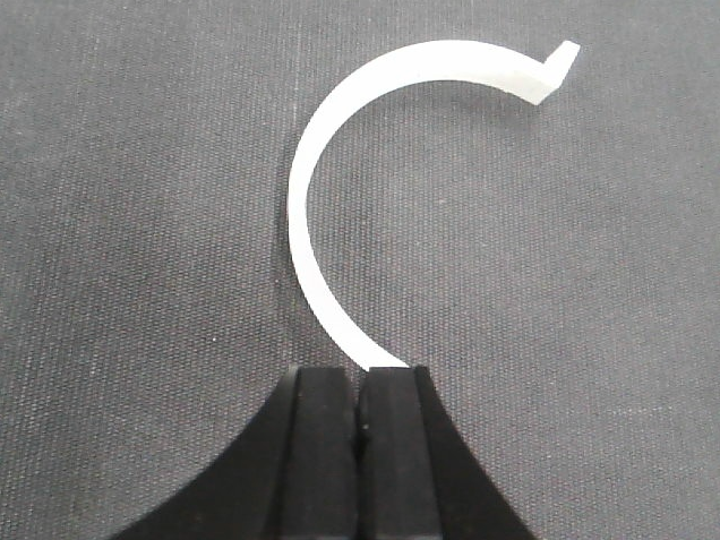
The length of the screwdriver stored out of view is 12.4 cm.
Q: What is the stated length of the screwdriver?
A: 12.4 cm
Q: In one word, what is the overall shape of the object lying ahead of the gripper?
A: Arc
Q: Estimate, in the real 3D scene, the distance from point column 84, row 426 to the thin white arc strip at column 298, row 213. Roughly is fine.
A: 12 centimeters
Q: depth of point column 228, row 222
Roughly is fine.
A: 25 centimeters
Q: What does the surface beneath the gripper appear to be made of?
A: The surface appears to be made of woven fabric.
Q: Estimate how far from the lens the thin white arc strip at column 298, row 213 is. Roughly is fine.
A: 23 centimeters
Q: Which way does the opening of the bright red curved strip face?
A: The curved strip is white, not red; its opening faces right.
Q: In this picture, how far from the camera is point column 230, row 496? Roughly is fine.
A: 7 centimeters
